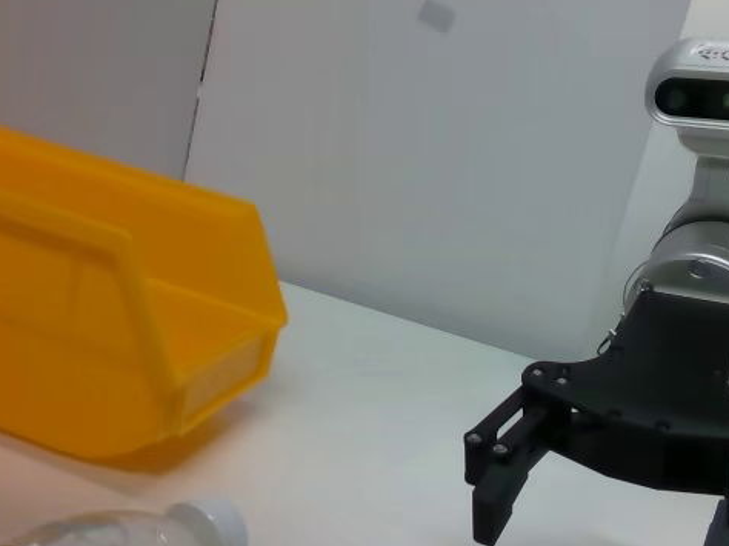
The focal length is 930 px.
Q1. How far from the camera would you say point [648, 356] is? Answer in a sentence.
A1. The z-distance from the camera to point [648, 356] is 36.3cm.

Q2. please estimate depth for point [436, 197]
Answer in a sentence.
A2. From the viewpoint of this photo, point [436, 197] is 82.4cm away.

Q3. Does the camera see point [136, 169] from a shorter distance than point [23, 291]?
A3. no

Q4. Estimate the real-world distance between point [437, 454] and point [635, 400]. Answer in a sentence.
A4. Point [437, 454] and point [635, 400] are 23.0cm apart.

Q5. Estimate the camera's range to point [437, 454]. Answer in a sentence.
A5. The z-distance from the camera to point [437, 454] is 55.8cm.

Q6. In this picture, how far from the camera is point [635, 400]? Answer in a sentence.
A6. The camera sees point [635, 400] at a depth of 34.4cm.

